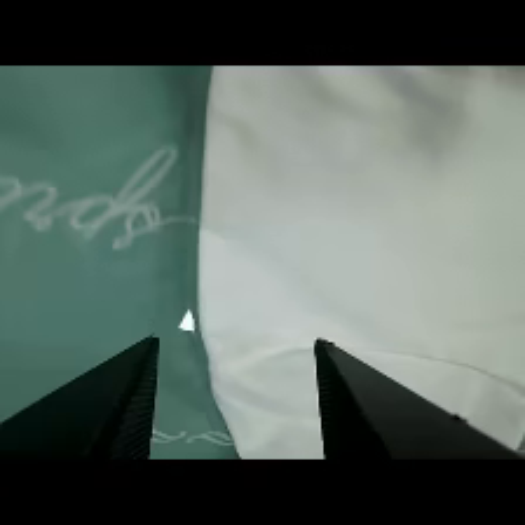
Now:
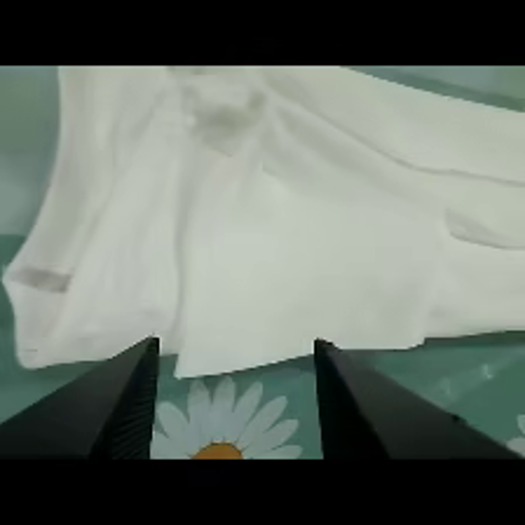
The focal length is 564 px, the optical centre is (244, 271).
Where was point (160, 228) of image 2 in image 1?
out of view
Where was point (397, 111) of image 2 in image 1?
out of view
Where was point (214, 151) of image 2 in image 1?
out of view
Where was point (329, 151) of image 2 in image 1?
out of view
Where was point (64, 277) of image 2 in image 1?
out of view
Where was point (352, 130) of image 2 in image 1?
out of view
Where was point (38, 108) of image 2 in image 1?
out of view
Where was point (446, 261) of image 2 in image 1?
out of view
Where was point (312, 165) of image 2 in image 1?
out of view
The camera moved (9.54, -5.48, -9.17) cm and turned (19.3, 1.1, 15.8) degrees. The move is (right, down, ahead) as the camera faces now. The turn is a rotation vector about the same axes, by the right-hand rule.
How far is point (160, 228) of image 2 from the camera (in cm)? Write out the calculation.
Match in image 1: out of view, so can't triangulate
Estimated depth ≈ 31.3 cm
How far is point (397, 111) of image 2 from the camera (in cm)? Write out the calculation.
Match in image 1: out of view, so can't triangulate
Estimated depth ≈ 36.2 cm
